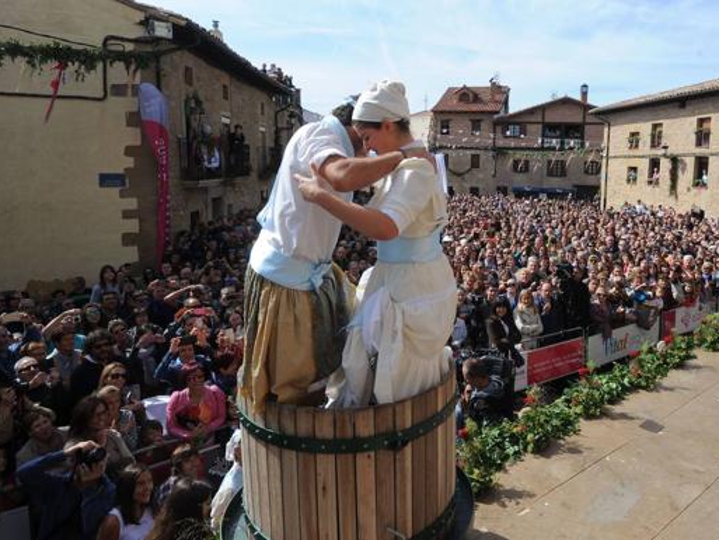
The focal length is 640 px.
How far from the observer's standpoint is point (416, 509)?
282 cm

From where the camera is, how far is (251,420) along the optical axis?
2.82 meters

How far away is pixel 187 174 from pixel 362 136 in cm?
1290

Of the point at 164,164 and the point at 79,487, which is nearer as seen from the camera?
the point at 79,487

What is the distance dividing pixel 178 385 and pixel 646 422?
4.18 meters

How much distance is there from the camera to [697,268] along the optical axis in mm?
13343

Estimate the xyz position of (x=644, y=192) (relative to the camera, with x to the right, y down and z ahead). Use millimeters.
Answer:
(15836, -4296, 36243)

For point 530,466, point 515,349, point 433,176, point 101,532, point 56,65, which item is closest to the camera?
point 433,176

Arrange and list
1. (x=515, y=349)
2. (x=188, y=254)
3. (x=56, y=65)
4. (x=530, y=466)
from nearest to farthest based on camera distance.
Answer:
(x=530, y=466) < (x=515, y=349) < (x=56, y=65) < (x=188, y=254)

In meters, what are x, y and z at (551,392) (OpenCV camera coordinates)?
(2.50, 1.59, 8.44)

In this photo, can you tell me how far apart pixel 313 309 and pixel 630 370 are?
4733mm

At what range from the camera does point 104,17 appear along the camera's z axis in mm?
12381

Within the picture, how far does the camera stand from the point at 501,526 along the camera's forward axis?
3.80 meters

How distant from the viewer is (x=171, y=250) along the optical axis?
14.0 metres

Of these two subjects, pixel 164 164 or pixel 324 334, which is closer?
pixel 324 334

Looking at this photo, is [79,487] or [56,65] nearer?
[79,487]

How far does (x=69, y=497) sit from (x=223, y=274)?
795 centimetres

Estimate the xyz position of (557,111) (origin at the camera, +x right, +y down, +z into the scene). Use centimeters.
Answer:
(1632, -1310, 5361)

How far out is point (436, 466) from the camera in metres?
2.89

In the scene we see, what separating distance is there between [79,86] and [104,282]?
14.7 feet

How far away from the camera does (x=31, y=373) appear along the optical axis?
5347mm

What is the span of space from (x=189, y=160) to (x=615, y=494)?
12.8 metres

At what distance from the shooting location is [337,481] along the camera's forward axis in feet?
8.59
